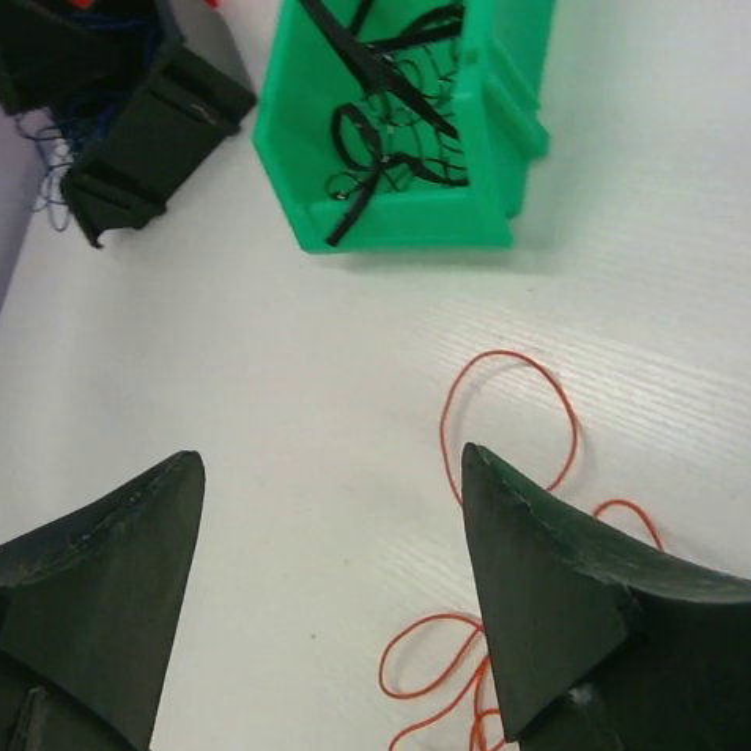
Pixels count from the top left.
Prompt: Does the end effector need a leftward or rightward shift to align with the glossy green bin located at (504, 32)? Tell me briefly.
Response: Hmm, right.

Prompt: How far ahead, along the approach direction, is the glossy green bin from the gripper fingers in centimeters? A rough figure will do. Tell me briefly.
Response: Close to 19 centimeters.

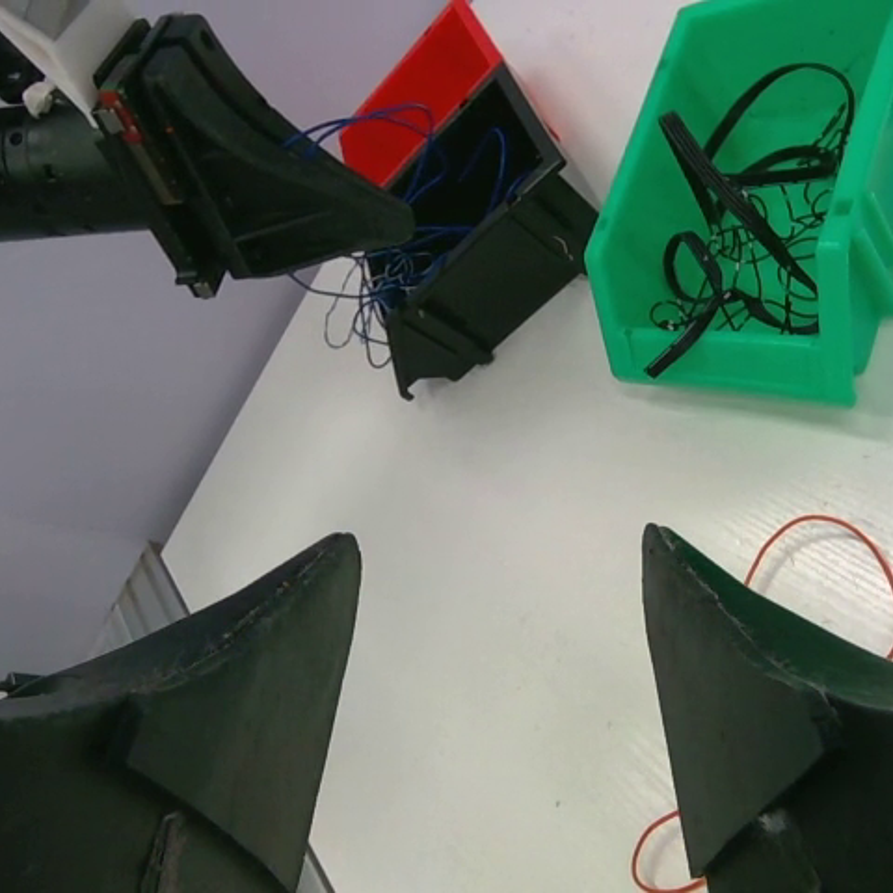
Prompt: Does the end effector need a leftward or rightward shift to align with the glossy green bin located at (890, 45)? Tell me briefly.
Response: Hmm, right.

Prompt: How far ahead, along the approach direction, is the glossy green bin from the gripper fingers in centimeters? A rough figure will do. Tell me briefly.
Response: Close to 20 centimeters.

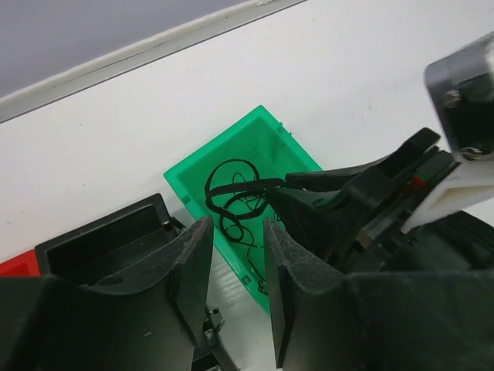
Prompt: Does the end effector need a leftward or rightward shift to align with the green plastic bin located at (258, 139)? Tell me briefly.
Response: Hmm, right.

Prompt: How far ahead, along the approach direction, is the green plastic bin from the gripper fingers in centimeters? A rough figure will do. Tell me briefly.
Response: Close to 17 centimeters.

